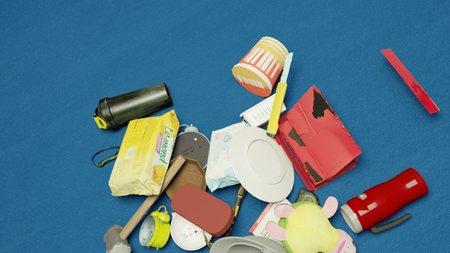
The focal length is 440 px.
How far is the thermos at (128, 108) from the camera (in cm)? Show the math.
Edge pixels: (94, 119), (171, 97)
True size across the line of sight ≈ 22.9 cm
Size in the image = √((171 − 94)² + (119 − 97)²) = 80 px
Depth = focal length × true size / size in the image = 440 × 22.9 / 80 = 126.0 cm
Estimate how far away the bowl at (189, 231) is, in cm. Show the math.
Edge pixels: (170, 221), (209, 246)
True size across the line of sight ≈ 12.1 cm
Size in the image = √((209 − 170)² + (246 − 221)²) = 46 px
Depth = focal length × true size / size in the image = 440 × 12.1 / 46 = 115.7 cm
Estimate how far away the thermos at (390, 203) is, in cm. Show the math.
Edge pixels: (346, 222), (423, 178)
True size across the line of sight ≈ 21.8 cm
Size in the image = √((423 − 346)² + (222 − 178)²) = 89 px
Depth = focal length × true size / size in the image = 440 × 21.8 / 89 = 107.8 cm
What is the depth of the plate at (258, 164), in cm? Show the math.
Edge pixels: (240, 129), (281, 200)
True size across the line of sight ≈ 20.8 cm
Size in the image = √((281 − 240)² + (200 − 129)²) = 82 px
Depth = focal length × true size / size in the image = 440 × 20.8 / 82 = 111.6 cm
